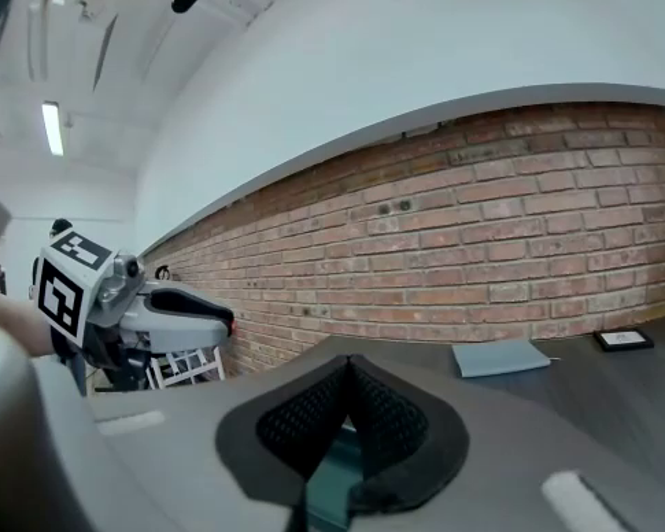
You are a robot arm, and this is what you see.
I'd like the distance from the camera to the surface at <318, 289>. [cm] 82.0 centimeters.
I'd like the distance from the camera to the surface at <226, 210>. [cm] 117.9 centimeters.
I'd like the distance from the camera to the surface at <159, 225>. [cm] 171.2 centimeters.
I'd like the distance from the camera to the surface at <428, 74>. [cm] 38.3 centimeters.
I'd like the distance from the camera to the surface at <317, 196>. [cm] 78.6 centimeters.
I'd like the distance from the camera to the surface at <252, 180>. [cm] 82.2 centimeters.
